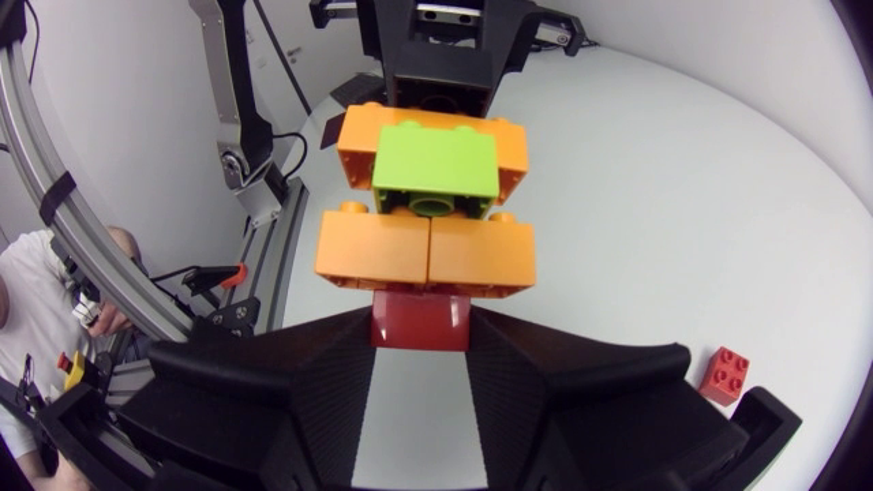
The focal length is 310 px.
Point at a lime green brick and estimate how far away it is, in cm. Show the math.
Position in the image: (434, 168)
Endpoints: (374, 165), (497, 172)
Size in pixels = √((497 − 374)² + (172 − 165)²) = 123 px
True size ≈ 3.4 cm
Distance from the camera = focal length × true size ÷ size in pixels = 310 × 3.4 ÷ 123 = 8.6 cm
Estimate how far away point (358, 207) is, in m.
0.097
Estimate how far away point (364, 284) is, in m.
0.103
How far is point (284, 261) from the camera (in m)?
0.361
